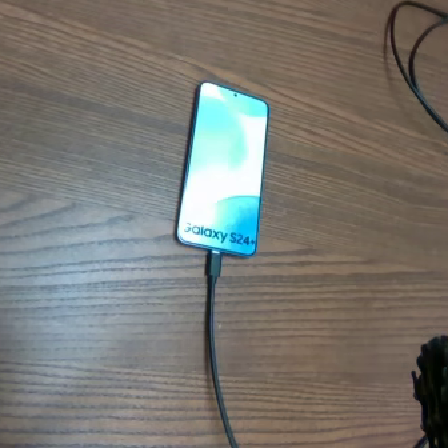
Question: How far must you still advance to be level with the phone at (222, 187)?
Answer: 28.6 centimetres

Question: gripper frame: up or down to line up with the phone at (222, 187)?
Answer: down

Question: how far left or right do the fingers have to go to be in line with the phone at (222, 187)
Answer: right by 3.2 centimetres

